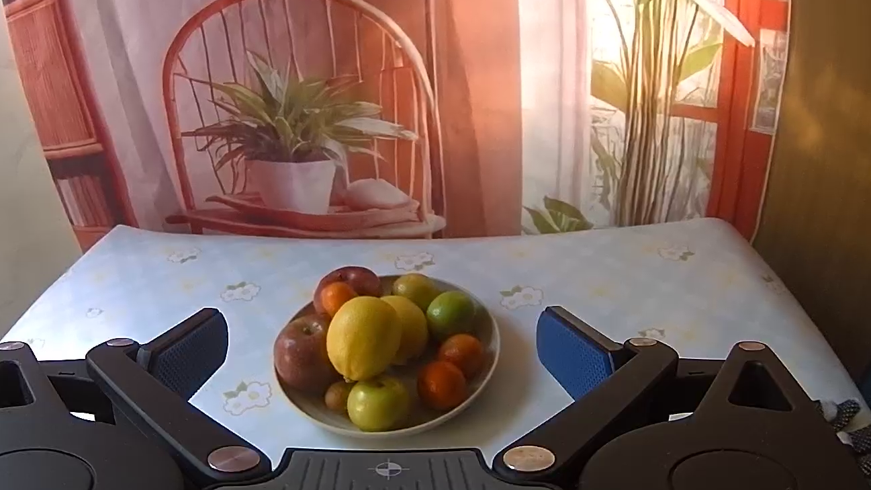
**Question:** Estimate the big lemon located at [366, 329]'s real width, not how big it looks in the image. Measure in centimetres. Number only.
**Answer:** 5.5

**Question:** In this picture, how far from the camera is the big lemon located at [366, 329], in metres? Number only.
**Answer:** 0.353

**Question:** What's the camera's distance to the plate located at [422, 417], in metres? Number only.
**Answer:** 0.362

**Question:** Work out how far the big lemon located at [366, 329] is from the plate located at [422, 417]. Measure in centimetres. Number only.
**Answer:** 8.7

